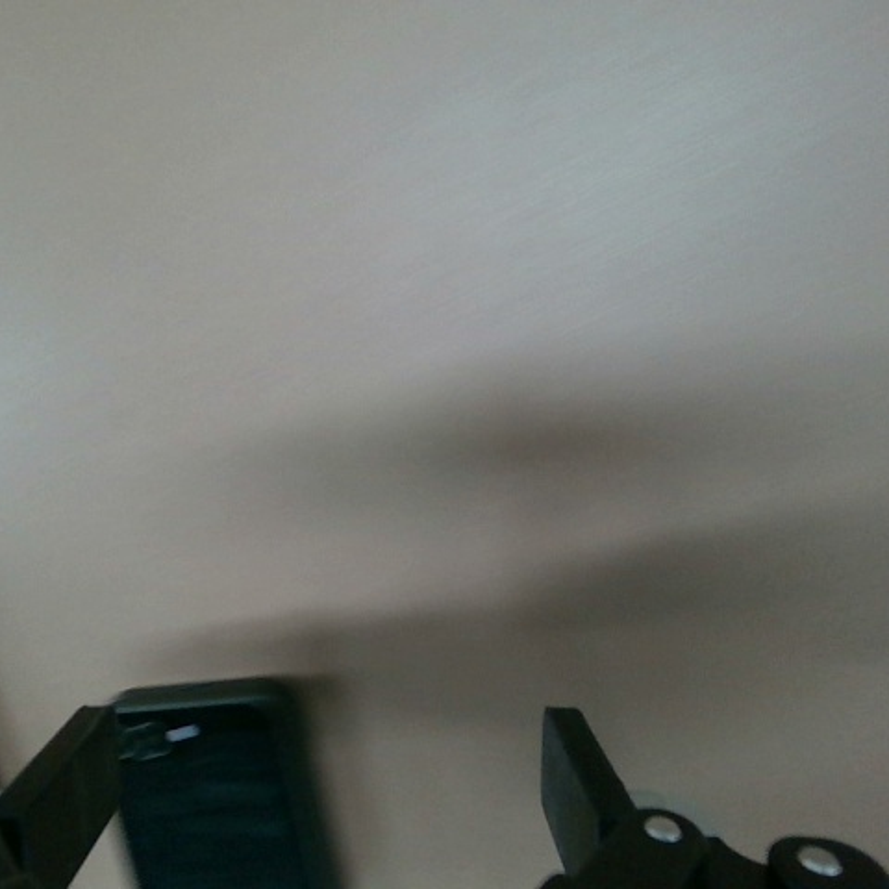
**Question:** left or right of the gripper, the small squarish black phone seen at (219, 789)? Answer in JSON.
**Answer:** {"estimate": "left"}

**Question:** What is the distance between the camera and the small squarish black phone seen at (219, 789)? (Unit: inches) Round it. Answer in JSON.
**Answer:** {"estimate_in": 9}

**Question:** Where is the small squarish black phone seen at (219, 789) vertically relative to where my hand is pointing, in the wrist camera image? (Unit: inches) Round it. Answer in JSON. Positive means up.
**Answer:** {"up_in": -2}

